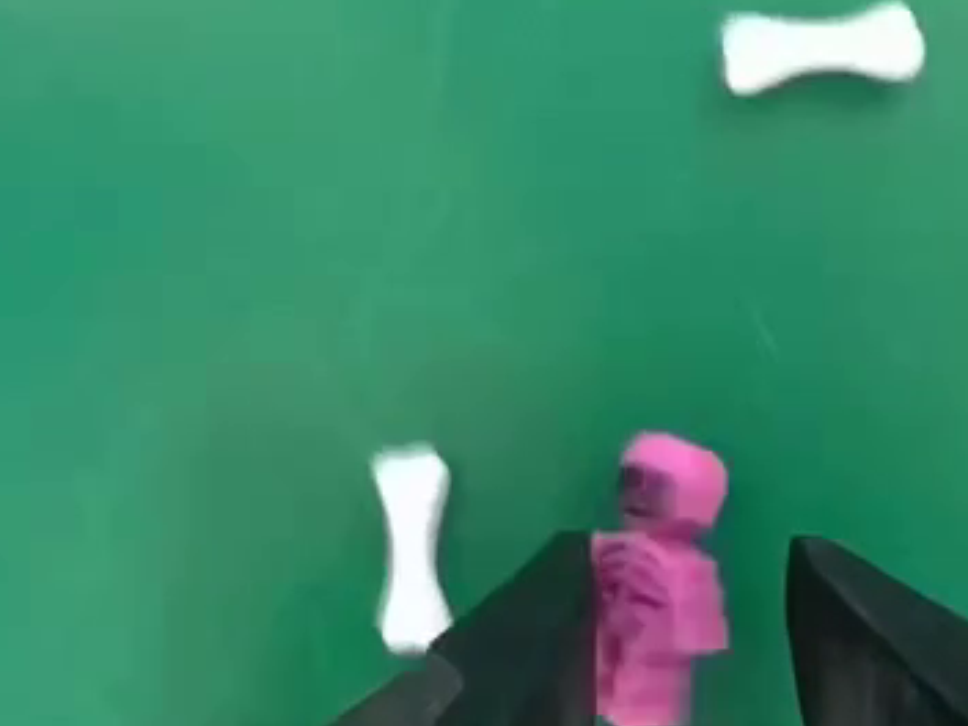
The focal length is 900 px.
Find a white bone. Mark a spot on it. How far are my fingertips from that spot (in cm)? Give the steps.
Where the fingertips would meet: at (693, 581), depth ≈ 11.0 cm
White bone: at (867, 45), depth ≈ 11.8 cm
Forward = object depth − fingertip depth = 11.8 − 11.0 = 0.8 cm
Right of the fingertips ≈ 2.4 cm
Down from the fingertips ≈ -6.9 cm
Distance = √(forward² + right² + down²) = √(0.8² + 2.4² + (-6.9)²) = 7.3 cm
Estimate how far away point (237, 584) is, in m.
0.117
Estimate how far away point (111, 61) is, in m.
0.119
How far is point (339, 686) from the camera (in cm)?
11.6
